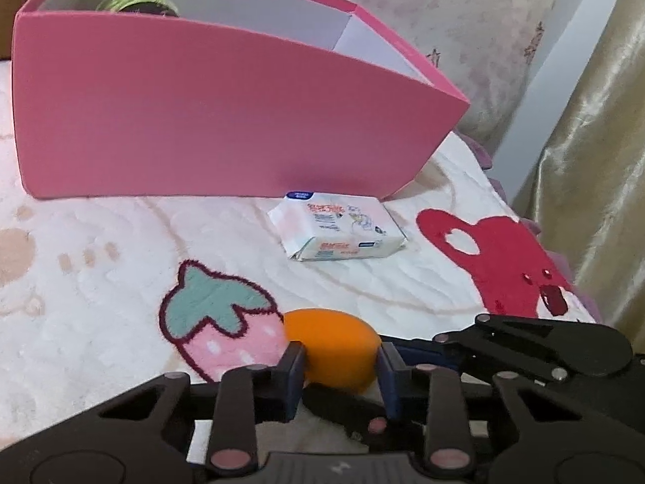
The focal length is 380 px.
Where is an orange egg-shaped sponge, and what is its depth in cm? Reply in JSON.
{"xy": [341, 344], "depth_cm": 15.1}
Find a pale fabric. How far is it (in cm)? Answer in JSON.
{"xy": [474, 12], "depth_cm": 39.8}
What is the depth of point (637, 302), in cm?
54.6
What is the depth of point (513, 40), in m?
0.460
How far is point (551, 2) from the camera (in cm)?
43.0
